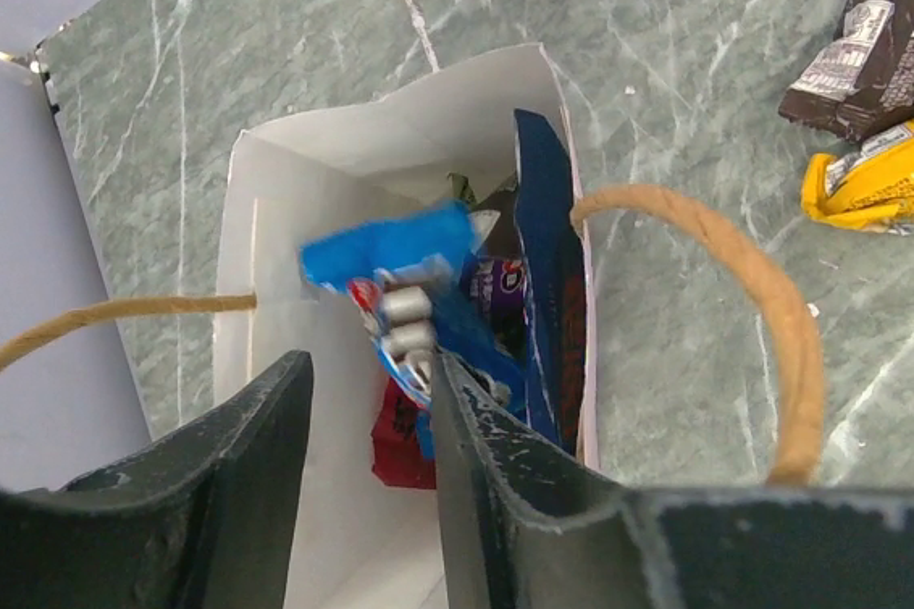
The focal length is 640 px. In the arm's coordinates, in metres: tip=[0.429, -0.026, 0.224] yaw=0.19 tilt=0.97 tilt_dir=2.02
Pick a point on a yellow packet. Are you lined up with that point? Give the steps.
Yellow packet: pixel (858, 191)
Where the gripper would land if it went straight down: (544, 342)
Offset right in the picture ≈ 0.139 m
Offset up in the picture ≈ 0.066 m
Picture right, in the arm's axes = (cos(yaw), sin(yaw)) = (cos(0.19), sin(0.19)) = (0.982, 0.189)
Picture up, in the arm's axes = (-sin(yaw), cos(yaw)) = (-0.189, 0.982)
Move = offset right * picture right + offset up * picture up = 0.139 * (0.982, 0.189) + 0.066 * (-0.189, 0.982) = (0.124, 0.091) m
Goal = tip + move = (0.429, -0.026) + (0.124, 0.091) = (0.553, 0.065) m
Distance to move = sqrt(0.124^2 + 0.091^2) = 0.154 m
Lined up (within 0.02 m)? 0.154 >= 0.02, so no
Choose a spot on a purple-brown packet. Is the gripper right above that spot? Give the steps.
Purple-brown packet: pixel (855, 92)
Where the gripper would land if it went straight down: (544, 342)
Offset right in the picture ≈ 0.138 m
Offset up in the picture ≈ 0.108 m
Picture right, in the arm's axes = (cos(yaw), sin(yaw)) = (cos(0.19), sin(0.19)) = (0.982, 0.189)
Picture up, in the arm's axes = (-sin(yaw), cos(yaw)) = (-0.189, 0.982)
Move = offset right * picture right + offset up * picture up = 0.138 * (0.982, 0.189) + 0.108 * (-0.189, 0.982) = (0.115, 0.132) m
Goal = tip + move = (0.429, -0.026) + (0.115, 0.132) = (0.544, 0.106) m
Distance to move = sqrt(0.115^2 + 0.132^2) = 0.175 m
Lined up (within 0.02 m)? 0.175 >= 0.02, so no
